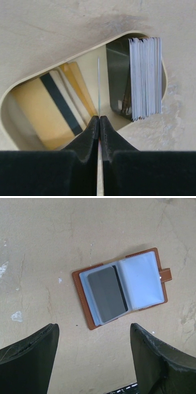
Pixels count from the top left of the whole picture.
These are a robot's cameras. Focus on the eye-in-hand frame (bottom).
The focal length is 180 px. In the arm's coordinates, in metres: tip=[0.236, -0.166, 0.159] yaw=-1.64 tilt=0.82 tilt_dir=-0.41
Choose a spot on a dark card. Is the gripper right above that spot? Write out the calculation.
Dark card: at (107, 294)
Going straight down, the gripper lands at: (66, 306)
Offset right in the image ~ 0.066 m
Offset up in the image ~ 0.020 m
Image right, in the arm's axes = (cos(yaw), sin(yaw)) = (cos(-1.64), sin(-1.64)) = (-0.069, -0.998)
Image up, in the arm's axes = (-sin(yaw), cos(yaw)) = (0.998, -0.069)
Move = offset right * image right + offset up * image up = 0.066 * (-0.069, -0.998) + 0.020 * (0.998, -0.069) = (0.015, -0.067) m
New position = tip + move = (0.236, -0.166) + (0.015, -0.067) = (0.251, -0.233) m
Distance to move = sqrt(0.015**2 + (-0.067)**2) = 0.069 m
Lined up (within 0.02 m)? 0.069 >= 0.02, so no
